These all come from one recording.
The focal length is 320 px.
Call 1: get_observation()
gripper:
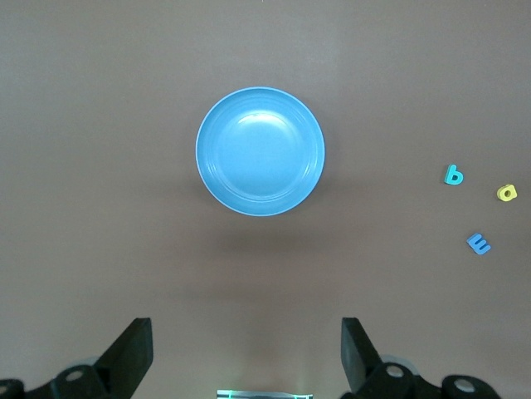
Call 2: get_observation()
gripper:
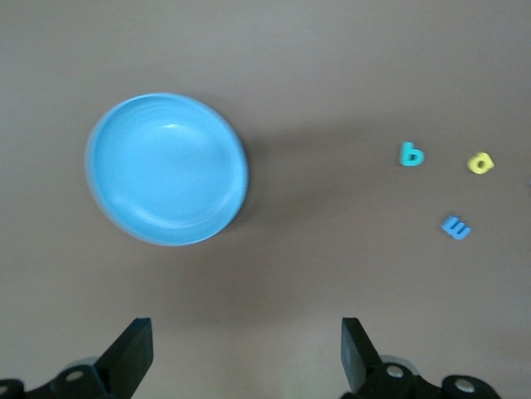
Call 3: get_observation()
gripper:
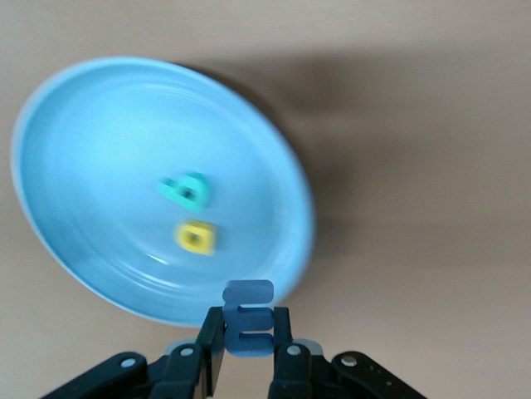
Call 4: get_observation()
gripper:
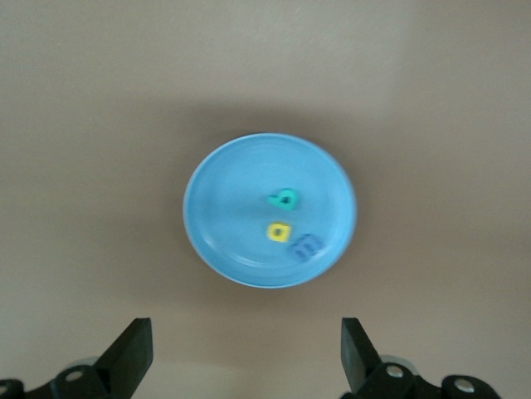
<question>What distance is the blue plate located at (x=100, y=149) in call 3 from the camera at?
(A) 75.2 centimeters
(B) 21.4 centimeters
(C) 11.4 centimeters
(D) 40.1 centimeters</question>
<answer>(B) 21.4 centimeters</answer>
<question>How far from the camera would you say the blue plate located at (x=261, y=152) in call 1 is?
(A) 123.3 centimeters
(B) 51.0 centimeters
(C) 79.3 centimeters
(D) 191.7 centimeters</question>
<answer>(B) 51.0 centimeters</answer>
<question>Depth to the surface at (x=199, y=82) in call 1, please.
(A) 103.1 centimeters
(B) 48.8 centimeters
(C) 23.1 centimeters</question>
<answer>(B) 48.8 centimeters</answer>
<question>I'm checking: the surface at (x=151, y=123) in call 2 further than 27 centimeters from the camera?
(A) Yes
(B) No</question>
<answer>(A) Yes</answer>
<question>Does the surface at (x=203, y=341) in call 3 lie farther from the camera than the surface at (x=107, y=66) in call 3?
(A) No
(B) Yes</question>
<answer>(A) No</answer>
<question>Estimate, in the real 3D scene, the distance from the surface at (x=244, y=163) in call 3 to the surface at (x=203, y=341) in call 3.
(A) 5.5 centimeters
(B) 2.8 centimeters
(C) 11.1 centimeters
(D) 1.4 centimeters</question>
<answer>(C) 11.1 centimeters</answer>
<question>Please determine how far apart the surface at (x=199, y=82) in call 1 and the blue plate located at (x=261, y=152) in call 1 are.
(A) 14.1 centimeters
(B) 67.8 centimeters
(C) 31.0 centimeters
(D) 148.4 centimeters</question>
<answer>(A) 14.1 centimeters</answer>
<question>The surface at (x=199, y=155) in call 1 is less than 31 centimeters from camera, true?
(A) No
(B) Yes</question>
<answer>(A) No</answer>
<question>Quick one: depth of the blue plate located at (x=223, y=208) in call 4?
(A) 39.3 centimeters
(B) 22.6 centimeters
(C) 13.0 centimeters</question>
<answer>(A) 39.3 centimeters</answer>
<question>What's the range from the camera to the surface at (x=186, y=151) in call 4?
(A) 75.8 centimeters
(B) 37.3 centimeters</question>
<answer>(B) 37.3 centimeters</answer>
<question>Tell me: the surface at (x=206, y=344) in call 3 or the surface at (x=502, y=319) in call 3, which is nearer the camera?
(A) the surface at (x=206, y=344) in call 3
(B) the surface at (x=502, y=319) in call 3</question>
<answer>(A) the surface at (x=206, y=344) in call 3</answer>
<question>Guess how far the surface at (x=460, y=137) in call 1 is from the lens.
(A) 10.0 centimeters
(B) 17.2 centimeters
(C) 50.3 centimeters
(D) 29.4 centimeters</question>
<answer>(C) 50.3 centimeters</answer>
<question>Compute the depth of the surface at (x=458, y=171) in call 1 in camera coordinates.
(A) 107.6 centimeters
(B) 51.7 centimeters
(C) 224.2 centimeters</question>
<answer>(B) 51.7 centimeters</answer>
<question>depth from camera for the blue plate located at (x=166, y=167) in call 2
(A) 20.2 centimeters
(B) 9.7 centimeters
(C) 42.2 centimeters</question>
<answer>(C) 42.2 centimeters</answer>
